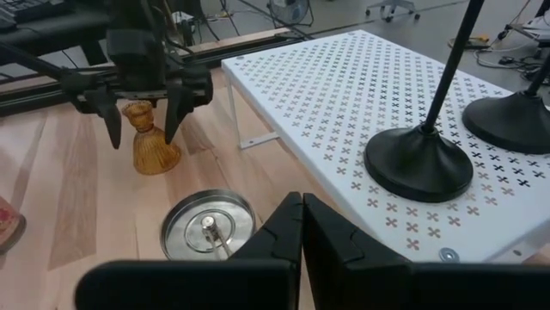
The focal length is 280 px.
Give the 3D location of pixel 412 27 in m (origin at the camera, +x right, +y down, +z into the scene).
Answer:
(1.635, -1.546, 3.323)

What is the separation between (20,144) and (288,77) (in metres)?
0.472

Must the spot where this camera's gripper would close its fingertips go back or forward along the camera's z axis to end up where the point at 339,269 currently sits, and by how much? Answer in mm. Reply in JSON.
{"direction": "back", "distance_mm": 49}

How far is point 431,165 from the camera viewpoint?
171mm

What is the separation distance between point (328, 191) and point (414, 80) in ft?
0.586

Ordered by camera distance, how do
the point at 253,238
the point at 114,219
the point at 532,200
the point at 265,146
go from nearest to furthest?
the point at 253,238, the point at 532,200, the point at 114,219, the point at 265,146

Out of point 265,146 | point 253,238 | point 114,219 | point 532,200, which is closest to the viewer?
point 253,238

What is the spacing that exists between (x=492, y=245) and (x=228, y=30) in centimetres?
371.4

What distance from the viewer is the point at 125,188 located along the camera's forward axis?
0.379 metres

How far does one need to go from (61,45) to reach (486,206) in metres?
1.005

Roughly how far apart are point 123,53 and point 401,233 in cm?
34.4

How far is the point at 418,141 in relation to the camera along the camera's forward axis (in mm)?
175

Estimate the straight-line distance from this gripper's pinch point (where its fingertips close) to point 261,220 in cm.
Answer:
22.9

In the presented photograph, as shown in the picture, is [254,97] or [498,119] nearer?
[498,119]

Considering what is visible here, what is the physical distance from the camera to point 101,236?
0.321 meters

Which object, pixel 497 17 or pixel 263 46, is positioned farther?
pixel 497 17

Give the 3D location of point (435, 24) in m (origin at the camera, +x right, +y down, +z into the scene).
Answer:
(1.924, -1.596, 3.362)

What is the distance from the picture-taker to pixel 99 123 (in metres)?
0.502

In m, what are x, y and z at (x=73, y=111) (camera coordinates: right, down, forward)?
(-0.391, -0.088, 0.540)

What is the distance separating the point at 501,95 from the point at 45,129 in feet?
2.165

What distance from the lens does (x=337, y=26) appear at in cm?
335.3

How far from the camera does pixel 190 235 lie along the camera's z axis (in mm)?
218

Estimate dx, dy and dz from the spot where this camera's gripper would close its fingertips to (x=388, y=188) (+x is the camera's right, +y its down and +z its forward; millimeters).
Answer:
(61, 1, 67)

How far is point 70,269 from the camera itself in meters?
0.291

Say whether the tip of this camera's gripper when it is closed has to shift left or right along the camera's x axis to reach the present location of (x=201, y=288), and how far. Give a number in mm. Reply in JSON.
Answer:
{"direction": "left", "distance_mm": 20}

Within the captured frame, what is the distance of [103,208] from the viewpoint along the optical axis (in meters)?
0.352

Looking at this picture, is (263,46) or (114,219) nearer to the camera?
(114,219)
